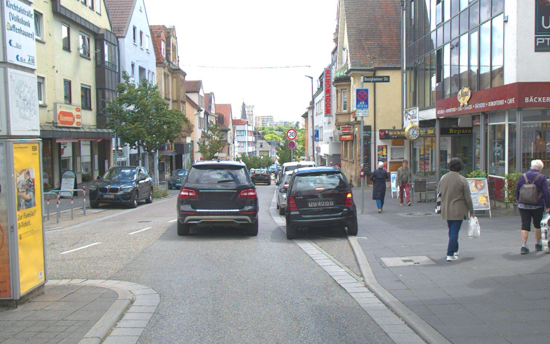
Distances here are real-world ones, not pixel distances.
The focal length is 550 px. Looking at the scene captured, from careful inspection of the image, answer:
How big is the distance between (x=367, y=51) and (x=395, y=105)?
3.93 meters

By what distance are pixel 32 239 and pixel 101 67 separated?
28371 mm

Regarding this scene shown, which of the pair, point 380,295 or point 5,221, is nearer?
point 5,221

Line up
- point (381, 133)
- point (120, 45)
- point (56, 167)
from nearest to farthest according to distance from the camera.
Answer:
point (56, 167), point (381, 133), point (120, 45)

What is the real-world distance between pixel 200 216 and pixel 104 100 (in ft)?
76.3

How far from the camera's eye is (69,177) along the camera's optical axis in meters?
27.5

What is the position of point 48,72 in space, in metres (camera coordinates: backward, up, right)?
(-26.42, 4.51, -10.75)

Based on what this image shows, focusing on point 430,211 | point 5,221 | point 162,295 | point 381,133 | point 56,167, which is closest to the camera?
point 5,221

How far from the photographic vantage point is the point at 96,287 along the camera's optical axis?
708cm

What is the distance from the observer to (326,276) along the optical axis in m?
8.10

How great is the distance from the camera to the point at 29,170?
20.8ft

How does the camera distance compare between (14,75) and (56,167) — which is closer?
(14,75)

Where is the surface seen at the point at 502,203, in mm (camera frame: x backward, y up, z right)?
(-17828, -987, 7473)

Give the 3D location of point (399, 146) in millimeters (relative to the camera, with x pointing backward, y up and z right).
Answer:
(-35579, 1584, 8125)

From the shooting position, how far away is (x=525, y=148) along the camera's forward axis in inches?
627

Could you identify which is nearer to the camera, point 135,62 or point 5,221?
point 5,221

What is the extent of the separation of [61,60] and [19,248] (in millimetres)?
24011

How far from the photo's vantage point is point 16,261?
19.6 ft

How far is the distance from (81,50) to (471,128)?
20.8m

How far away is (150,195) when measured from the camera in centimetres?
2595

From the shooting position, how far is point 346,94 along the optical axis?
3907 centimetres

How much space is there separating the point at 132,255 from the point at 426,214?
976 centimetres

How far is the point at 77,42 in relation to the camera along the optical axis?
3005 cm
